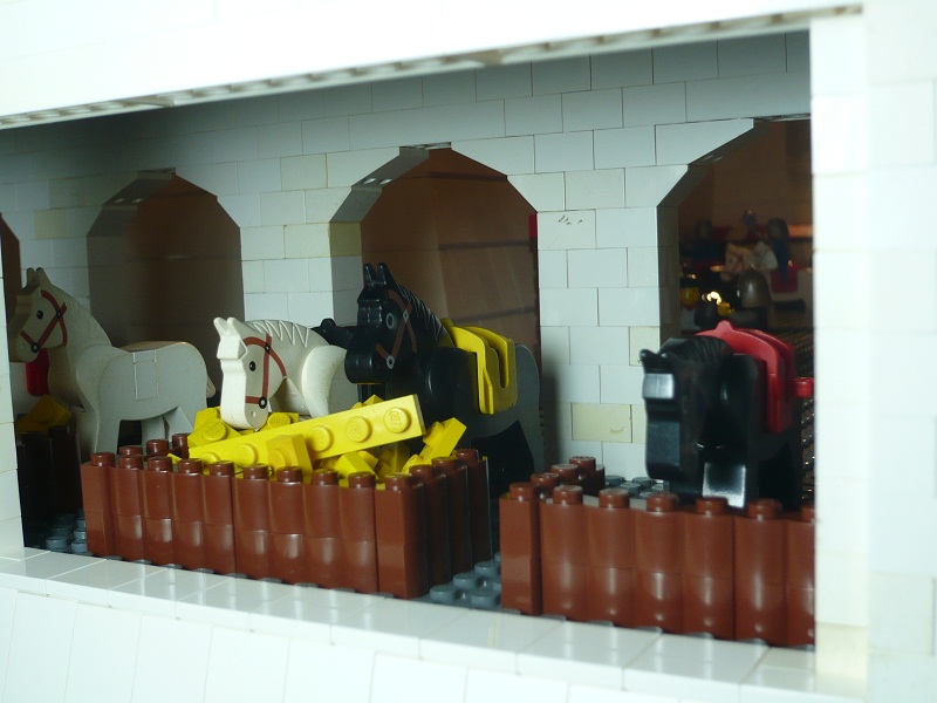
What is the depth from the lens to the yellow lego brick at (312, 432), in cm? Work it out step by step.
Edges: (187, 444), (424, 427)
Real span across the line of sight ~ 4.7 cm
Apparent span = sqrt((424 - 187)**2 + (444 - 427)**2) = 238 px
Focal length ~ 1160 px
Depth = focal length * real span / apparent span = 1160 * 4.7 / 238 = 22.9 cm
